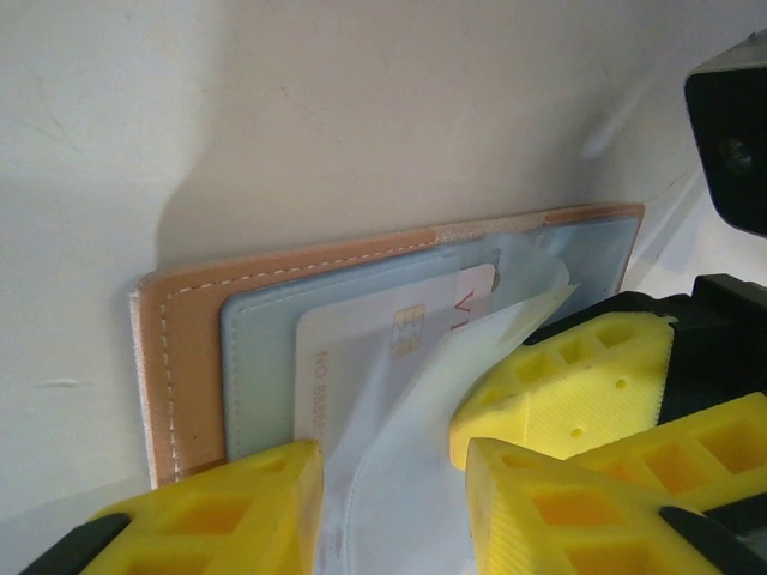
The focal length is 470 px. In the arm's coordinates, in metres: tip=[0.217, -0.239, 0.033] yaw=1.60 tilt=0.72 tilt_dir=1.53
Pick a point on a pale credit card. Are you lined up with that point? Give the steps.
Pale credit card: at (360, 347)
Where the gripper would land if lowered vertically: (349, 424)
Error right in the picture ~ 0.004 m
Error up in the picture ~ 0.019 m
Picture right, in the arm's axes = (cos(yaw), sin(yaw)) = (cos(1.60), sin(1.60)) = (-0.029, 1.000)
Picture up, in the arm's axes = (-sin(yaw), cos(yaw)) = (-1.000, -0.029)
Move = error right * picture right + error up * picture up = 0.004 * (-0.029, 1.000) + 0.019 * (-1.000, -0.029) = (-0.019, 0.003) m
Target = tip + move = (0.217, -0.239) + (-0.019, 0.003) = (0.198, -0.236) m
Length of the move = sqrt((-0.019)**2 + 0.003**2) = 0.019 m
Lined up (within 0.02 m)? 0.019 < 0.02, so yes
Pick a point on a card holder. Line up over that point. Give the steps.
Card holder: at (180, 359)
Where the gripper would land if lowered vertically: (349, 424)
Error right in the picture ~ -0.030 m
Error up in the picture ~ 0.032 m
Picture right, in the arm's axes = (cos(yaw), sin(yaw)) = (cos(1.60), sin(1.60)) = (-0.029, 1.000)
Picture up, in the arm's axes = (-sin(yaw), cos(yaw)) = (-1.000, -0.029)
Move = error right * picture right + error up * picture up = -0.030 * (-0.029, 1.000) + 0.032 * (-1.000, -0.029) = (-0.031, -0.031) m
Target = tip + move = (0.217, -0.239) + (-0.031, -0.031) = (0.186, -0.270) m
Length of the move = sqrt((-0.031)**2 + (-0.031)**2) = 0.044 m
Lined up already (within 0.02 m)? 0.044 >= 0.02, so no
